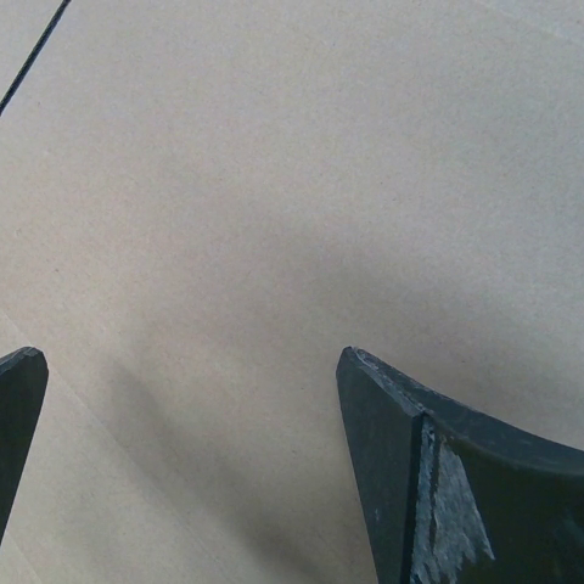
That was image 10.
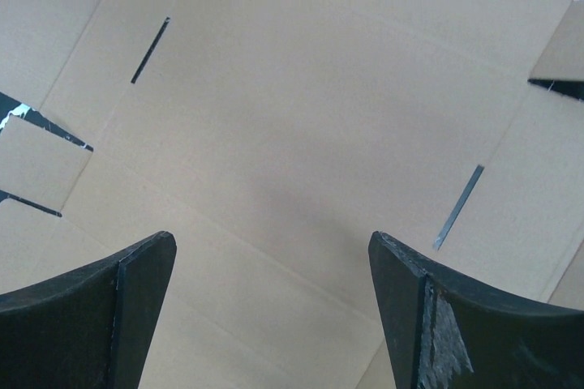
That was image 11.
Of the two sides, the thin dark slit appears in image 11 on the right.
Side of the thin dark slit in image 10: left.
